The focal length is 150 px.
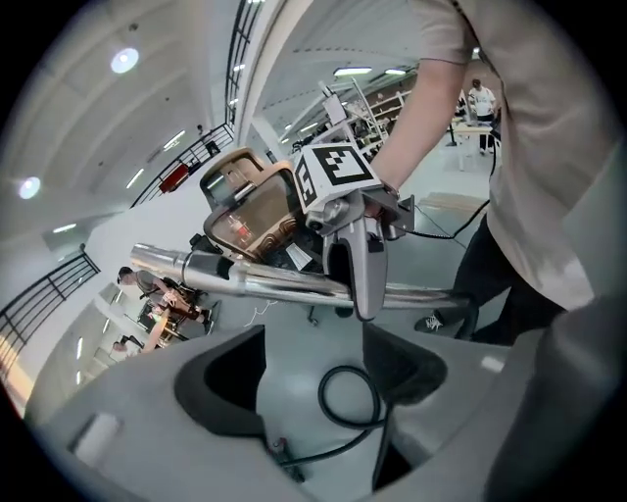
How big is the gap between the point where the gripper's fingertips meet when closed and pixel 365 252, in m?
0.071

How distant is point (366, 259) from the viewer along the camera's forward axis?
0.134 meters

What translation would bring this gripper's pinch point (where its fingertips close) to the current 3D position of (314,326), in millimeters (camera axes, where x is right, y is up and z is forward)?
(-15, -593, 1084)

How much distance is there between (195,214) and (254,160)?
12.935ft

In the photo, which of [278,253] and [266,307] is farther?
[266,307]

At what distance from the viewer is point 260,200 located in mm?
703

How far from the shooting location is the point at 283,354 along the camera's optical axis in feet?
3.740

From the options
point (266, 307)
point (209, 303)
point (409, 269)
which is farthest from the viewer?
point (209, 303)

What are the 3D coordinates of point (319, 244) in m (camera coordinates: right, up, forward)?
(0.027, 0.049, 0.959)

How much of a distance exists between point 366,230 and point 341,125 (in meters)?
2.007

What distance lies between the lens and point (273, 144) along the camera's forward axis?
9.747ft

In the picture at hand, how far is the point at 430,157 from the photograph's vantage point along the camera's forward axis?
2767 mm

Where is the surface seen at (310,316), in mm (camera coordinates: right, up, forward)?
(-48, -535, 1174)

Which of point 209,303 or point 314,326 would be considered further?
point 209,303

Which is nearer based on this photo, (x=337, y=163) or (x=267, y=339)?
(x=337, y=163)

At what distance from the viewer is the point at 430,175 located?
7.267 feet

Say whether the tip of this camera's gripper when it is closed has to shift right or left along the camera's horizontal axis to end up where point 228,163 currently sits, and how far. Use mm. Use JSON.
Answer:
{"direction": "left", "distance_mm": 404}

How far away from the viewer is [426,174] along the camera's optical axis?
2.308m

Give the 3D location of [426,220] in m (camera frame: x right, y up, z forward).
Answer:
(1.270, 0.368, 1.445)

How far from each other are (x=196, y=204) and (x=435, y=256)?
485.6cm

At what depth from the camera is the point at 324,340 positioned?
1.060 metres

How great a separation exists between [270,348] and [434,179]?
345.9 centimetres

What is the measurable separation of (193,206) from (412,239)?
15.397ft

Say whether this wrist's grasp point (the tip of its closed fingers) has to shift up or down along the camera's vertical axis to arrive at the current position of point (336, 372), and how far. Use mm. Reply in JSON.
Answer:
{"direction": "down", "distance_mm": 762}

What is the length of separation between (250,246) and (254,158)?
46.4 centimetres

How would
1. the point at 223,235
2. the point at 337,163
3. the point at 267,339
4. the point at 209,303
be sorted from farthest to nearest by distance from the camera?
the point at 209,303, the point at 267,339, the point at 223,235, the point at 337,163

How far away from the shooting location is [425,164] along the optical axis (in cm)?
262.6
